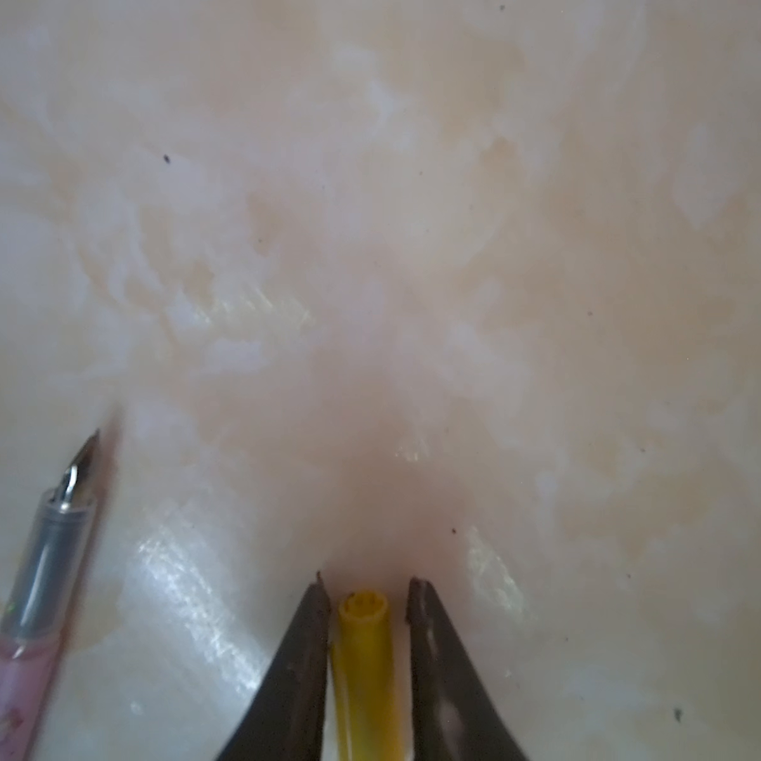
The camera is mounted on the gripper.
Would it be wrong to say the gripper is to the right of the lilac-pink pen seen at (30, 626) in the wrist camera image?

No

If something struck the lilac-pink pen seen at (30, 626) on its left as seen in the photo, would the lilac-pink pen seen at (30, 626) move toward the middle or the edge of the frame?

The middle

